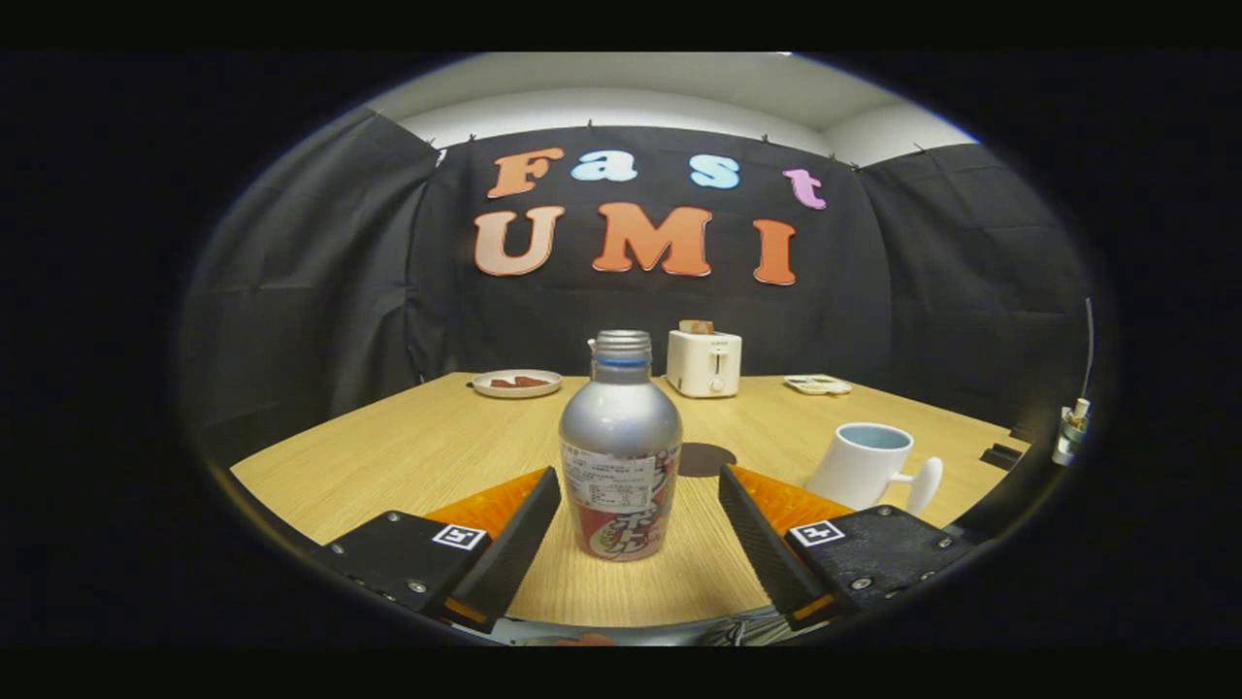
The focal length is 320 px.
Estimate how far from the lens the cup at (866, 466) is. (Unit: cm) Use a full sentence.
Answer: In this image, the depth of the cup at (866, 466) is roughly 15.9 cm.
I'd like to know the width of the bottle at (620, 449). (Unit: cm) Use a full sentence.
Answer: From the image, the width of the bottle at (620, 449) is estimated at 6.4 cm.
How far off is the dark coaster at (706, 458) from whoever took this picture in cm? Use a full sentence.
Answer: The camera's distance to the dark coaster at (706, 458) comes out to 34.2 cm.
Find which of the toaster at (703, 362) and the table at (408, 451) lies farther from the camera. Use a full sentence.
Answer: Of the toaster at (703, 362) and the table at (408, 451), the more distant from the viewpoint is the toaster.
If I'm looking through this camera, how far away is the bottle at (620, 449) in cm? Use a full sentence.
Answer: The z-distance from the camera to the bottle at (620, 449) is 14.8 cm.
